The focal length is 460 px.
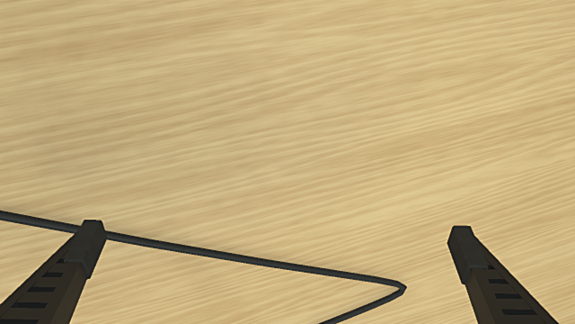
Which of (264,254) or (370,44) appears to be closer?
(370,44)

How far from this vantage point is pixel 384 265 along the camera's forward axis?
228 mm

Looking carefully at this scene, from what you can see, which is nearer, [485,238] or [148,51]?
[148,51]

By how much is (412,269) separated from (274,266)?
7.9 cm

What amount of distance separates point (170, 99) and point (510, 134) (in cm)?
15.6

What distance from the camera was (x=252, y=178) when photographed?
18.3 centimetres

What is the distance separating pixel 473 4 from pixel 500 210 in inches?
4.36

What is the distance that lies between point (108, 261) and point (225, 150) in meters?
0.063

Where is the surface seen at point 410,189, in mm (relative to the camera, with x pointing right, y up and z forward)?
(56, -13, 211)

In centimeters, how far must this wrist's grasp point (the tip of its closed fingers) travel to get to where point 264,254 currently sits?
5.8

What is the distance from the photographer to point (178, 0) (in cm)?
14.5

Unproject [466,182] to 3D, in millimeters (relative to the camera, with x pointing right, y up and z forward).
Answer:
(86, -10, 221)

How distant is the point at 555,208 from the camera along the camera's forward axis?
25.1 centimetres

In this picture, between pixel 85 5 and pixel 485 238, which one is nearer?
pixel 85 5

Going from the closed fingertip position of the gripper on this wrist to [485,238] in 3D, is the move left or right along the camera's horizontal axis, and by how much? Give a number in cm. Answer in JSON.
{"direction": "right", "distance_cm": 10.8}

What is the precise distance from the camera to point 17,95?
14.3cm

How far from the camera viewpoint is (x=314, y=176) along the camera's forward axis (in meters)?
0.191

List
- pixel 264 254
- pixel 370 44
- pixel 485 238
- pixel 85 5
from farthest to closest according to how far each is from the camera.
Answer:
pixel 485 238
pixel 264 254
pixel 370 44
pixel 85 5

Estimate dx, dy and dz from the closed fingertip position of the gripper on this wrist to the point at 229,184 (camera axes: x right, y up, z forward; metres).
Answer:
(-0.020, 0.013, 0.034)

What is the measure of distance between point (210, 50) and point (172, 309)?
0.368 ft

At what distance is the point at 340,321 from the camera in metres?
0.232

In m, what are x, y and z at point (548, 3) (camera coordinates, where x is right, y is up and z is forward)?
(0.108, 0.065, 0.190)

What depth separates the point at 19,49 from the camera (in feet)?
0.450

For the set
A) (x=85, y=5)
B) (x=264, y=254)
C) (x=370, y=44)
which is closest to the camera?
(x=85, y=5)

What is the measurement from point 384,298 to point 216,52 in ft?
0.501

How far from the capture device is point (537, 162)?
0.230 m
